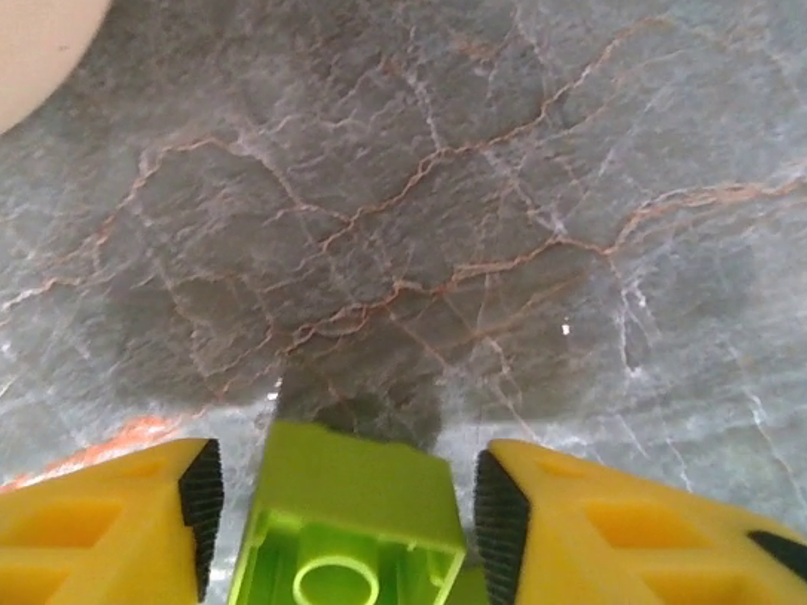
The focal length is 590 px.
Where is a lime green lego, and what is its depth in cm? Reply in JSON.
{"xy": [352, 523], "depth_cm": 8.4}
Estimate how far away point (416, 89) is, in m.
0.084
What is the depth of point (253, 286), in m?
0.096
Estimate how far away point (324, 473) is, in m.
0.093
